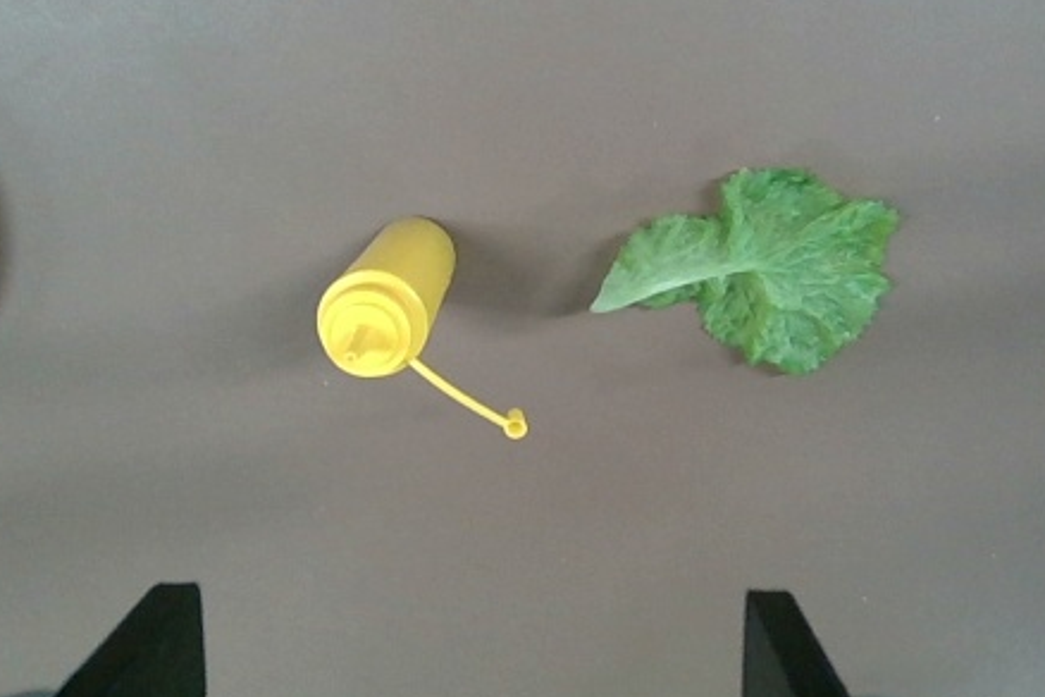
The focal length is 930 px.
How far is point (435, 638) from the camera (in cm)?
59.4
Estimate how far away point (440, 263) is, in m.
0.470
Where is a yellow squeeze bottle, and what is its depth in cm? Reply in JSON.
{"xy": [390, 299], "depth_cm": 38.4}
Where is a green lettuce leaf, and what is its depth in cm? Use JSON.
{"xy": [764, 261], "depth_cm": 50.8}
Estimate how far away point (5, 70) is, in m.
0.500
